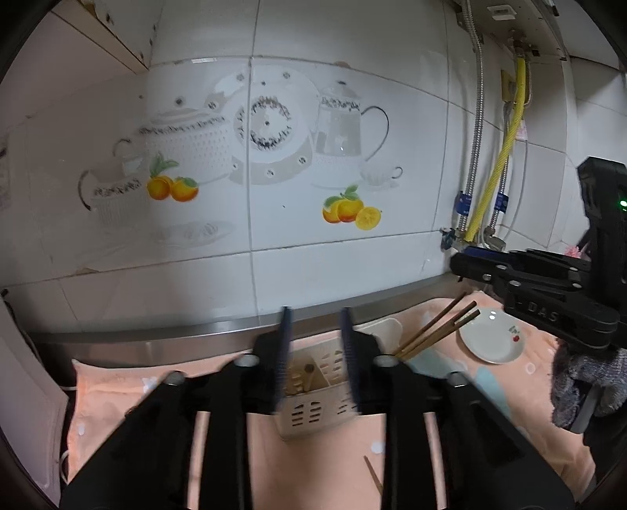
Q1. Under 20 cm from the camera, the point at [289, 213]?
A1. nope

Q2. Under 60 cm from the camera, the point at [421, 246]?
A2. yep

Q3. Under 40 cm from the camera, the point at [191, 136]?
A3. yep

